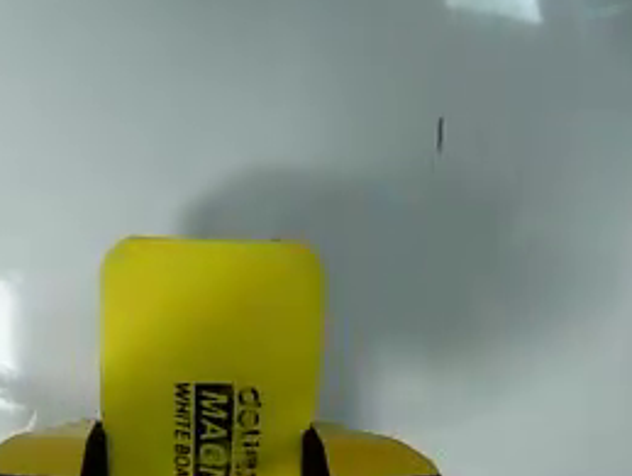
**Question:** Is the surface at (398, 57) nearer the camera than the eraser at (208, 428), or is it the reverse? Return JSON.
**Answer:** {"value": "eraser at (208, 428)"}

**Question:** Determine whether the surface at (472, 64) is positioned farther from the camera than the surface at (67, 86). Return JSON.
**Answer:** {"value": true}

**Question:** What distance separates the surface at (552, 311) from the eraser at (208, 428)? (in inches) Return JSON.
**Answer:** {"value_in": 6.0}

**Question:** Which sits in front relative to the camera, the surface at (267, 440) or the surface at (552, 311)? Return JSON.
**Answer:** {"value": "surface at (267, 440)"}

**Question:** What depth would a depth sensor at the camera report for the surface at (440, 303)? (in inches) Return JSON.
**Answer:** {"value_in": 7.2}

